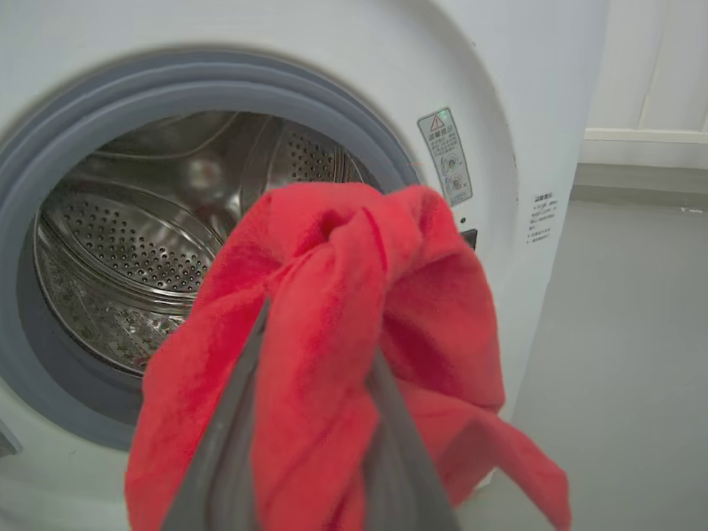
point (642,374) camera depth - 0.791 m.
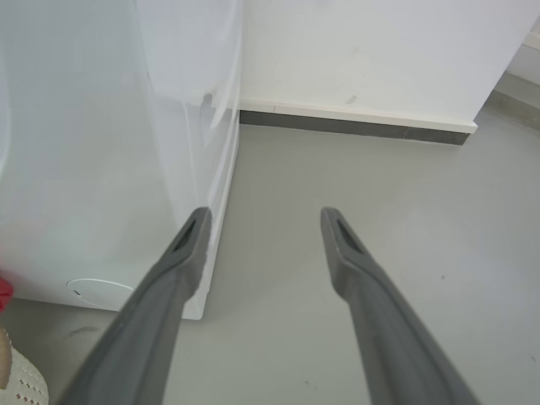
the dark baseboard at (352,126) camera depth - 0.819 m.
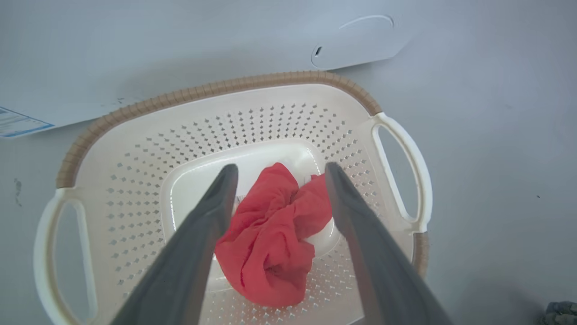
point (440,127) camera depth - 0.393 m.
